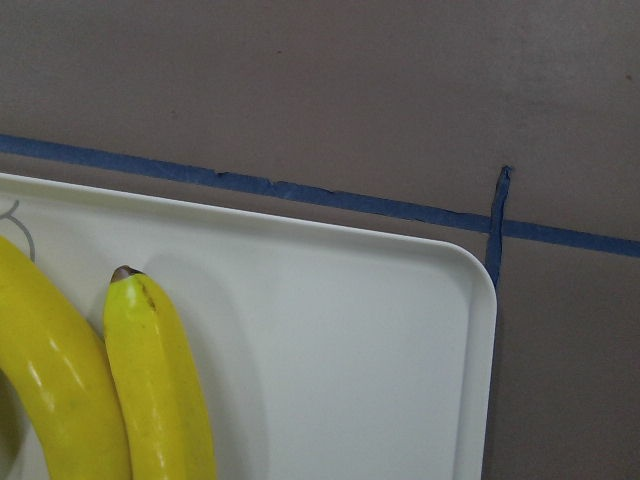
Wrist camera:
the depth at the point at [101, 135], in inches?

roughly 10.2 inches

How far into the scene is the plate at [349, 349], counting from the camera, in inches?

roughly 10.1 inches

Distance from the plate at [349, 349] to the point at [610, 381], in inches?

roughly 6.2 inches

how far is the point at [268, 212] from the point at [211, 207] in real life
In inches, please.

roughly 1.2 inches

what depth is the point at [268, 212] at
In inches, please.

roughly 10.4 inches

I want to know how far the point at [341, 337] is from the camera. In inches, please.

roughly 10.2 inches

